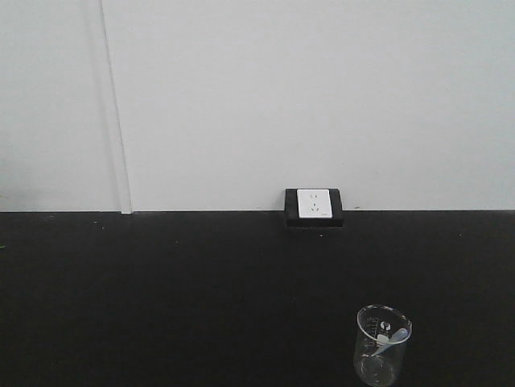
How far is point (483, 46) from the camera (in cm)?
92.8
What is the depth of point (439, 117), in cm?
101.0
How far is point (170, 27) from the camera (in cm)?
90.7
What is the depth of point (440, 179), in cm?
108.2
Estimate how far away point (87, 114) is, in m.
0.997
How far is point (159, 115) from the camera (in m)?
0.989
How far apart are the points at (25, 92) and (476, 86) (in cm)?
110.2
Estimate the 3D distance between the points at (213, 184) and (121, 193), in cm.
25.1
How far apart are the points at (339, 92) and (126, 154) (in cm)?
56.2
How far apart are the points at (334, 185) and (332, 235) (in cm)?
15.0
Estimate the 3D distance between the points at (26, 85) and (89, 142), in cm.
18.9
